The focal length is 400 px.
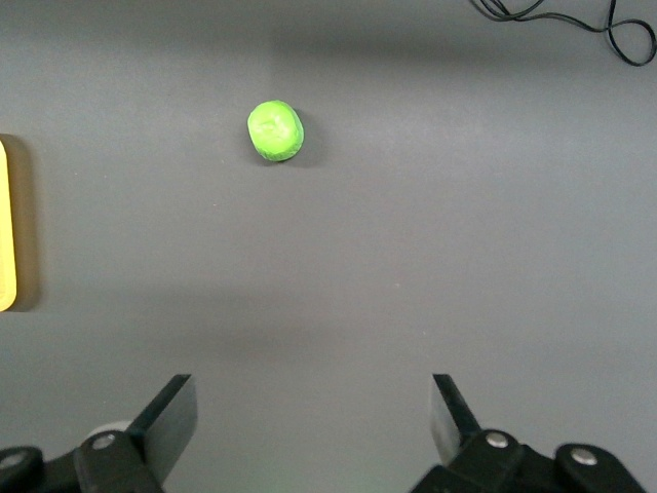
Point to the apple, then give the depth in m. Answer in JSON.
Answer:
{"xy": [275, 131], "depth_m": 0.485}

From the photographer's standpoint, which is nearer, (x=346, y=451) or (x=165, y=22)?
(x=165, y=22)

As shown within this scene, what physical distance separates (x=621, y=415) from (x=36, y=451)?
0.766m

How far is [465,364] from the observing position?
60.4cm

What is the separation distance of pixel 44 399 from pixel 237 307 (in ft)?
1.149

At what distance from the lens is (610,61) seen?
0.528 m

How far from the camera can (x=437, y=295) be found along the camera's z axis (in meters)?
0.587

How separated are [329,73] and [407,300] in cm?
33.9

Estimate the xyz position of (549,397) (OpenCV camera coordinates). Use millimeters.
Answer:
(339, 233, 612)

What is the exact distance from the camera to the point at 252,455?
0.636m

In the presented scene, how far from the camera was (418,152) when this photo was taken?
55.2 cm

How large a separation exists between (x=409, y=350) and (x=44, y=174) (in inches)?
23.31

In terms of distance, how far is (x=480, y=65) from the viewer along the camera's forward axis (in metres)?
0.532

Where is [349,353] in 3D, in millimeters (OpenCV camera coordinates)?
(28, 161, 604)

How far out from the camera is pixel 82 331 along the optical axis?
1.983 ft

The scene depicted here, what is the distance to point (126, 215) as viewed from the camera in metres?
0.573

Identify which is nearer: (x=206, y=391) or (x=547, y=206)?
(x=547, y=206)
